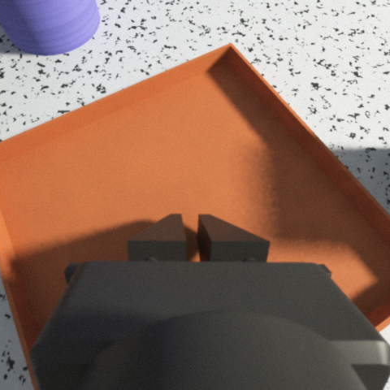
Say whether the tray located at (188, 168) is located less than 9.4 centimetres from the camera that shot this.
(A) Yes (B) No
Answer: B
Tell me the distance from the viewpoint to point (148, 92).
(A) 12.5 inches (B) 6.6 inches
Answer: B
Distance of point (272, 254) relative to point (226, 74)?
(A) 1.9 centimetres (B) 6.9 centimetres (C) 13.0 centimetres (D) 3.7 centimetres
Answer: C
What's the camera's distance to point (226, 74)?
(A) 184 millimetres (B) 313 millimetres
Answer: A
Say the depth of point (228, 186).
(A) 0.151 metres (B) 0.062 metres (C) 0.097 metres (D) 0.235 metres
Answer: A
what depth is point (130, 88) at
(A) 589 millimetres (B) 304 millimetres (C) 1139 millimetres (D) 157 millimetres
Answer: D
